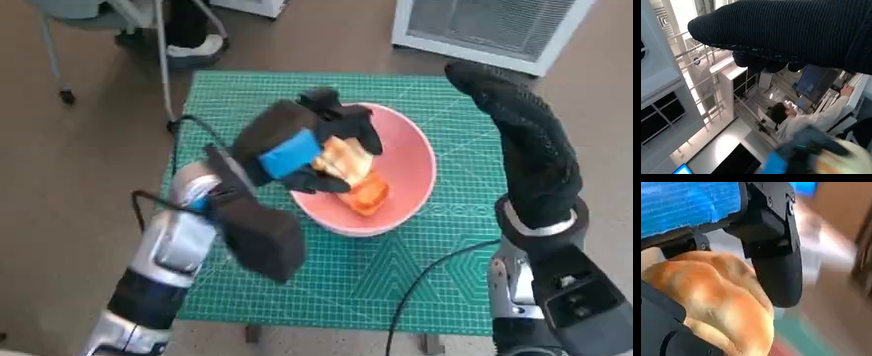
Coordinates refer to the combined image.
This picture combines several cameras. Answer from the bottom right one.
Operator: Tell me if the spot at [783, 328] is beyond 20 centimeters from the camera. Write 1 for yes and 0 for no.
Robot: 1
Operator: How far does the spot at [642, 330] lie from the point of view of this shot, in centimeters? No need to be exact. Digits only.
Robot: 8
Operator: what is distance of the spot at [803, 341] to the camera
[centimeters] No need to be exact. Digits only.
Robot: 45
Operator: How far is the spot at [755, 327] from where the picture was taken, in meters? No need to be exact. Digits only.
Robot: 0.13
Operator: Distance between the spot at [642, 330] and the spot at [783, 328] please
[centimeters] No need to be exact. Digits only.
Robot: 41
